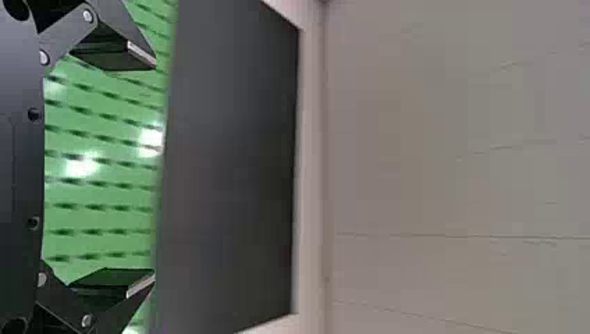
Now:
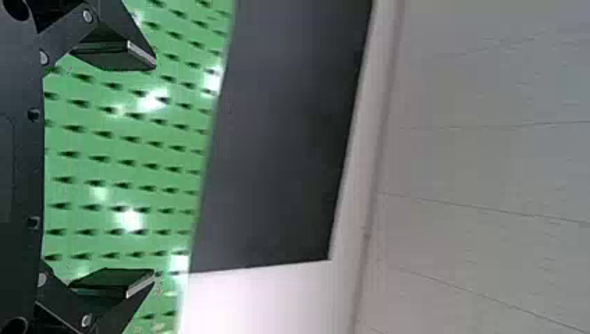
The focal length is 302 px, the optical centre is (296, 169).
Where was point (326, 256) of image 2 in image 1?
[290, 310]
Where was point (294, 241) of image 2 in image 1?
[255, 301]
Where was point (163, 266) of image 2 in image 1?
out of view
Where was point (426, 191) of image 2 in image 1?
[374, 226]
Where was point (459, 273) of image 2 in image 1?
[418, 301]
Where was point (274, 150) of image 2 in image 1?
[223, 212]
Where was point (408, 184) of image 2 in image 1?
[356, 221]
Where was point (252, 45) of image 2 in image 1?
[188, 112]
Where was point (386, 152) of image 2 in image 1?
[331, 193]
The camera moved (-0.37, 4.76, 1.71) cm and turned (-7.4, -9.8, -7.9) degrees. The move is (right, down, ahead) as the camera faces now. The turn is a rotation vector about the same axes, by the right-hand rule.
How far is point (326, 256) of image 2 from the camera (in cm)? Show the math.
Match in image 1: (290, 310)
Lens distortion: small
With the camera's turn undone = (290, 310) rotated by (7.4, 9.8, 7.9) degrees = (325, 267)
Disparity in y = 267 − 256 = 11 px
Pixels from centre = 267 − 169 = 98 px
Depth = (focal length × move down − pixels from centre × move ahead) / disparity = (302 × 4.76 − 98 × 1.71) / 11 = (1437.52 − 167.58) / 11 = 1269.94 / 11 = 115.4 cm
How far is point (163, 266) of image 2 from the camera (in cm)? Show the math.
Match in image 1: out of view, so can't triangulate
Estimated depth ≈ 69.6 cm
